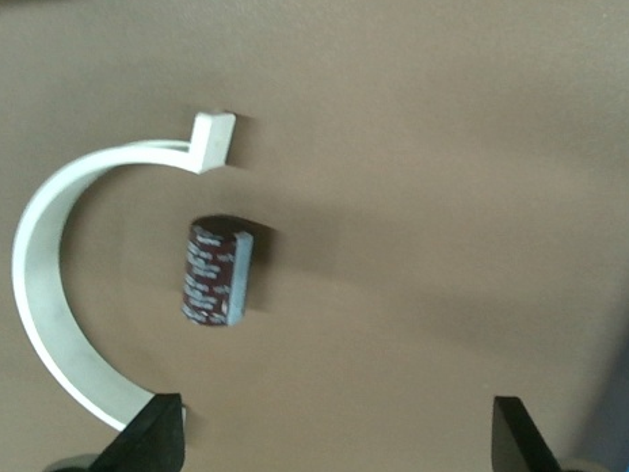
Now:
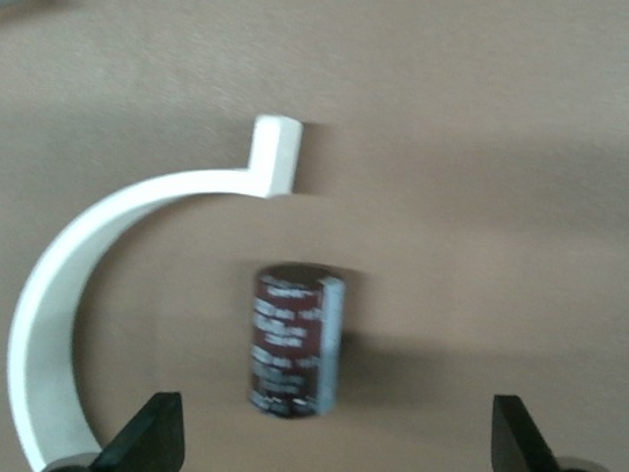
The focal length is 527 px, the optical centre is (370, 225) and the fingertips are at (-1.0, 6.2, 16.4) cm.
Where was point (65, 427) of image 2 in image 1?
[53, 310]
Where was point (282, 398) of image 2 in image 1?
[202, 311]
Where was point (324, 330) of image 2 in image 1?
[234, 269]
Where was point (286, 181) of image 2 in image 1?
[220, 157]
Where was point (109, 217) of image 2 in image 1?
[83, 172]
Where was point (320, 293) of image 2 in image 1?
[233, 244]
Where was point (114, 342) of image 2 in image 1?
[89, 255]
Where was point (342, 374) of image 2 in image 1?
[248, 297]
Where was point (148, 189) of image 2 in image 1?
[111, 156]
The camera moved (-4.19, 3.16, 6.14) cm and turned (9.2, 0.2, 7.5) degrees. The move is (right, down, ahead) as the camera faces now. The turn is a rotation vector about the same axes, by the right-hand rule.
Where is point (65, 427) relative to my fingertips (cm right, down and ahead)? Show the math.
Match in image 1: (53, 310)
Lens distortion: small
Without the rotation = (53, 310) rotated by (-9.2, -0.2, -7.5) degrees = (56, 444)
Disparity in y = 444 - 427 = 17 px
Pixels from centre = 444 - 225 = 219 px
Depth = (focal length × move down - pixels from centre × move ahead) / disparity = (527 × 3.16 - 219 × 6.14) / 17 = (1665.32 - 1344.66) / 17 = 320.66 / 17 = 18.9 cm
Right of the camera = (x - centre x) × depth / focal length = (65 - 370) × 18.9 / 527 = -10.9 cm
Down from the camera = (y - centre y) × depth / focal length = (427 - 225) × 18.9 / 527 = 7.2 cm
From the fingertips = (right, down, depth) - fingertips = (-10.9, 7.2, 18.9) - (-1.0, 6.2, 16.4) = (-9.9, 1.0, 2.5) cm
Between the fingers? no
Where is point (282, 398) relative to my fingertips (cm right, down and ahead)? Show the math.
Match in image 1: (202, 311)
Lens distortion: small
Without the rotation = (202, 311) rotated by (-9.2, -0.2, -7.5) degrees = (211, 424)
Disparity in x = 211 - 282 = -71 px
Pixels from centre = 211 - 370 = -159 px
Depth = (focal length × move right - pixels from centre × move ahead) / disparity = (527 × (-4.19) - (-159) × 6.14) / (-71) = (-2208.13 - (-976.26)) / (-71) = -1231.87 / (-71) = 17.4 cm
Right of the camera = (x - centre x) × depth / focal length = (282 - 370) × 17.4 / 527 = -2.9 cm
Down from the camera = (y - centre y) × depth / focal length = (398 - 225) × 17.4 / 527 = 5.7 cm
From the fingertips = (right, down, depth) - fingertips = (-2.9, 5.7, 17.4) - (-1.0, 6.2, 16.4) = (-1.9, -0.5, 1.0) cm
Between the fingers? maybe
